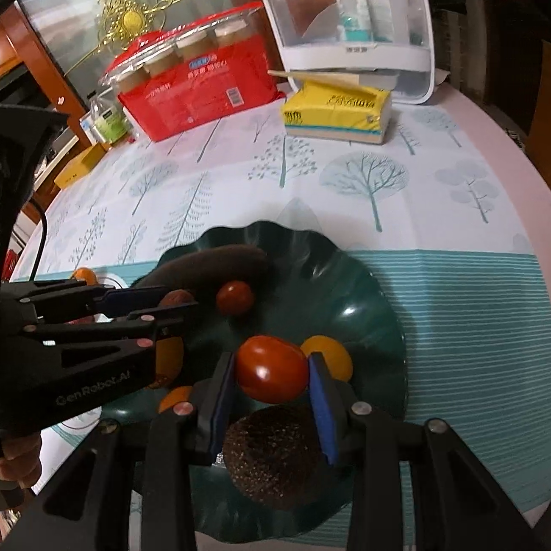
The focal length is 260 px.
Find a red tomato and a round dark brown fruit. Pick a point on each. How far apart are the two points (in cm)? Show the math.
Red tomato: pixel (272, 368), depth ≈ 10.6 cm
Round dark brown fruit: pixel (274, 458), depth ≈ 9.6 cm
Difference across the image ≈ 4.0 cm
Depth difference = 10.6 - 9.6 = 1.0 cm
Straight-line distance = √(difference across the image² + depth difference²) = √(4.0² + 1.0²) = 4.1 cm
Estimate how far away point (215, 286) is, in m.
0.195
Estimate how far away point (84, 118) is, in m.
0.507
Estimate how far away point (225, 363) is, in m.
0.109
